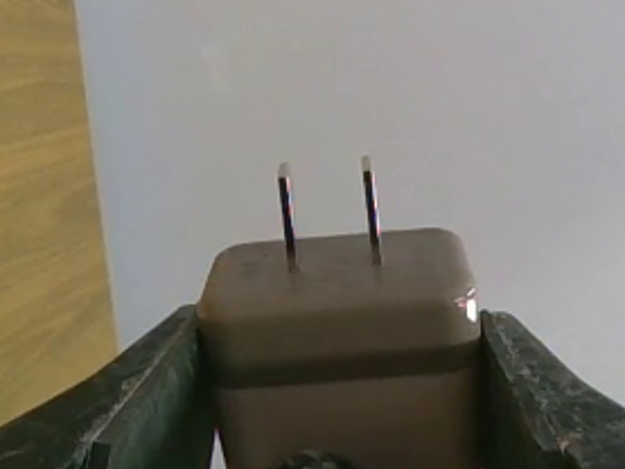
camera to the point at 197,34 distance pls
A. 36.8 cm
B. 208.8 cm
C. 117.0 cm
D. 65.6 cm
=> D
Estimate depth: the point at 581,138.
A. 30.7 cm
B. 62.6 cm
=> B
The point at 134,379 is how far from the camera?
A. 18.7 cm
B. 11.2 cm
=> B
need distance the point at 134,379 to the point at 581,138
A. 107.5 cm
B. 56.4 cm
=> B
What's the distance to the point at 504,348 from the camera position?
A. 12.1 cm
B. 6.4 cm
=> A
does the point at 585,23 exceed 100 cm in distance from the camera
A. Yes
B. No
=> B
